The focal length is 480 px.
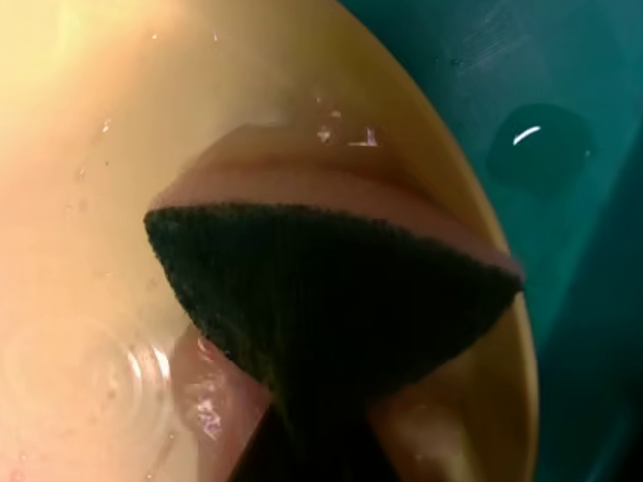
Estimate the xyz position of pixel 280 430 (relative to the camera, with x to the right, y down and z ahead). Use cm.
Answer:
(-0.6, 3.0, 7.6)

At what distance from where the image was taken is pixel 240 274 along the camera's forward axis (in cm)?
7.8

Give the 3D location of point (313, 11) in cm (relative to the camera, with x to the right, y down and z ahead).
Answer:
(-0.1, -3.8, 8.0)

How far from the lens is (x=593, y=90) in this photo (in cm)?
8.2

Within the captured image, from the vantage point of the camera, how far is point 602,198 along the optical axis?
0.282 feet

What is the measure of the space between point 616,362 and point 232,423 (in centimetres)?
7.7

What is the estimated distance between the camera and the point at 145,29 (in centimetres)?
8.3

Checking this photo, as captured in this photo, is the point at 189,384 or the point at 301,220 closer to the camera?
the point at 301,220

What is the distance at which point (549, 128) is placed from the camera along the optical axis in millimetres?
85

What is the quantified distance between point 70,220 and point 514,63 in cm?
8.7

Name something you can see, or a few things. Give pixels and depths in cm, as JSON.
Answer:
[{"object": "wet plate", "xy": [6, 203], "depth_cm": 9.3}]

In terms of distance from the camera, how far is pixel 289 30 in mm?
81

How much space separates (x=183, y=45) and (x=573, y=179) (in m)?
0.07

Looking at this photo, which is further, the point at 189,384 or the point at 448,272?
the point at 189,384

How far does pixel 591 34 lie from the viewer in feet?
0.26

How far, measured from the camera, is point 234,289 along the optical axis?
79 millimetres
